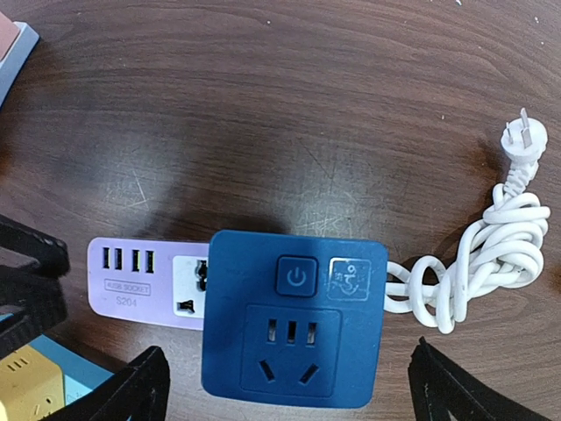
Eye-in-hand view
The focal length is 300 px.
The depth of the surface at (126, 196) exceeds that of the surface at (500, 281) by 5.0cm.
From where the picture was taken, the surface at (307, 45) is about 19.6cm away.
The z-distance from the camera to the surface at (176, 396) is 17.5cm.
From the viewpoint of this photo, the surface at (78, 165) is 19.4cm away.
